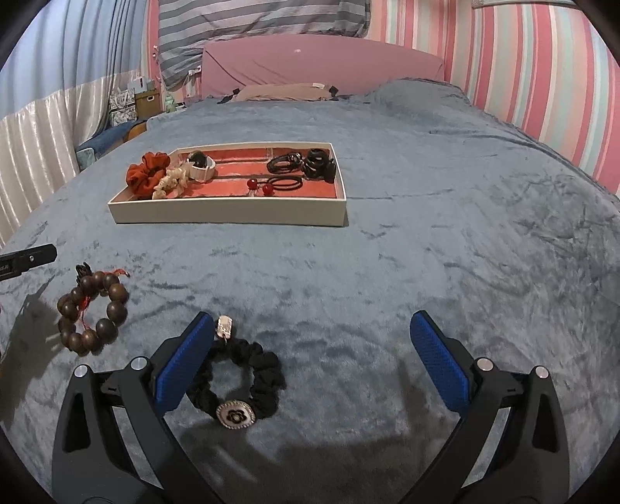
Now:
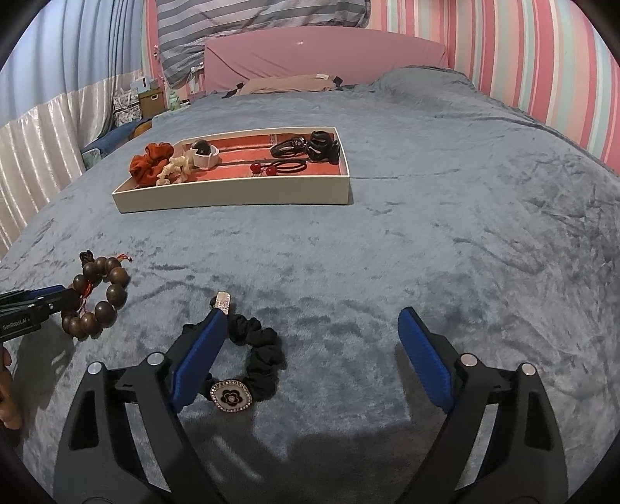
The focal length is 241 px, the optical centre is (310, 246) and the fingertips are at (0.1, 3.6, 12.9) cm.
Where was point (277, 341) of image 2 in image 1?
[277, 363]
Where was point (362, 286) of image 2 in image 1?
[356, 311]
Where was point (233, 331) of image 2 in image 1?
[235, 354]
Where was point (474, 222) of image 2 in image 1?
[464, 246]
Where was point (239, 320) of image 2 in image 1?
[242, 344]
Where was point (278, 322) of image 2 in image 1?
[277, 345]
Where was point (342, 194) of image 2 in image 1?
[338, 217]
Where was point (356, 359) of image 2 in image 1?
[350, 380]
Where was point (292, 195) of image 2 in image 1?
[289, 216]
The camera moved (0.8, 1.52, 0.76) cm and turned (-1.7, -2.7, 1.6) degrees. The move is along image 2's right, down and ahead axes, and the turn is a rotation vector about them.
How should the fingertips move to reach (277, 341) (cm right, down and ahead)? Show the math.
In image 1: (277, 363)
Lens distortion: small
Without the rotation = (277, 363) rotated by (1.7, 2.7, -1.6) degrees = (292, 354)
Shift in x = 292 - 277 = 15 px
Pixels from centre = 292 - 310 = -18 px
Depth = (focal length * move right - pixels from centre * move ahead) / shift = (241 * 0.8 - (-18) * 0.76) / 15 = (192.8 - (-13.68)) / 15 = 206.48 / 15 = 13.8 cm
Right of the camera: about -2.0 cm
Down from the camera: about 5.8 cm
From the fingertips = (right, down, depth) - fingertips = (-2.0, 5.8, 13.8) - (0.1, 3.6, 12.9) = (-2.1, 2.2, 0.9) cm
If I closed now, would that point be between the fingertips? no
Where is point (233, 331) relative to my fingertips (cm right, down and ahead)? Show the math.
In image 1: (235, 354)
Lens distortion: too large to triangulate
Depth: about 14.1 cm
Right of the camera: about -4.9 cm
Down from the camera: about 5.4 cm
From the fingertips = (right, down, depth) - fingertips = (-4.9, 5.4, 14.1) - (0.1, 3.6, 12.9) = (-5.0, 1.8, 1.2) cm
If I closed now, would that point be between the fingertips? no
